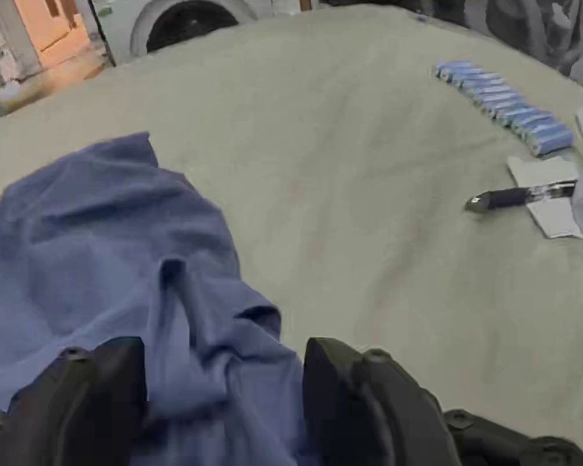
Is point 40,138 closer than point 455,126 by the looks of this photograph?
No

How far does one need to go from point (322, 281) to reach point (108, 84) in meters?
0.641

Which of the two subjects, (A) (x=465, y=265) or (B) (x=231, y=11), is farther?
(B) (x=231, y=11)

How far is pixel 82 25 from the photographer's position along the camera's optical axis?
13.343 feet

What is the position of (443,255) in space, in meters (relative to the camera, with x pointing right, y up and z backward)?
(0.098, -0.016, -0.201)

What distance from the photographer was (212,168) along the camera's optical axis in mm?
291

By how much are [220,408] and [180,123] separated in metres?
0.333

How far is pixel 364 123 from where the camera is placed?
12.44 inches

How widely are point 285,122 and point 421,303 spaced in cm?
23.2

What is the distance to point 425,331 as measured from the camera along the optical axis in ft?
0.557

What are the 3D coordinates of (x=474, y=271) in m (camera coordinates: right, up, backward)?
(0.116, -0.026, -0.190)

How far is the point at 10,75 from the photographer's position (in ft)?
11.868

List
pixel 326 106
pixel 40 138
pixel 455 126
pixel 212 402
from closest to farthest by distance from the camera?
pixel 212 402, pixel 455 126, pixel 326 106, pixel 40 138

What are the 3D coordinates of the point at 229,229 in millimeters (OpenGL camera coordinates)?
(-45, 3, -235)

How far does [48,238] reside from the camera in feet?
0.637

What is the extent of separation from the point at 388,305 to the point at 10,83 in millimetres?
4224

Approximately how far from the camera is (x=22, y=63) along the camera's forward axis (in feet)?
12.492

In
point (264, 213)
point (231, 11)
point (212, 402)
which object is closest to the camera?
point (212, 402)

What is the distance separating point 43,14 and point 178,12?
561.1 cm

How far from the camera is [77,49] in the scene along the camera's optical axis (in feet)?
12.972

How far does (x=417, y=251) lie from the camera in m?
0.207

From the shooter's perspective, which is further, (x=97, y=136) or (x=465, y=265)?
(x=97, y=136)

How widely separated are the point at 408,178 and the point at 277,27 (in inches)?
23.99
